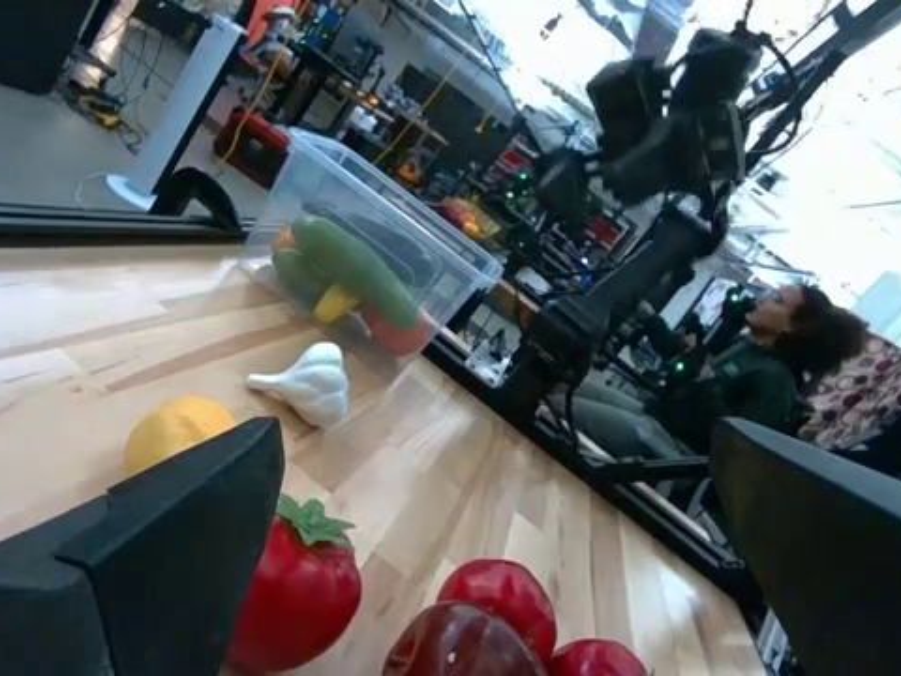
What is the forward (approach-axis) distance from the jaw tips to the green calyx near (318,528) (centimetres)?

12.7 centimetres.

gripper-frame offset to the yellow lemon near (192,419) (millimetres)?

140 millimetres to the left; 85 millimetres down; 177 millimetres forward.

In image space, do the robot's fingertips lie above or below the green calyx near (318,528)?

Above.

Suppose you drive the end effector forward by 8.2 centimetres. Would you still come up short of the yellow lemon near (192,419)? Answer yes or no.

Yes.

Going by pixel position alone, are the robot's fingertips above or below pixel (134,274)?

Below.

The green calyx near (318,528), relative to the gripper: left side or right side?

Left.

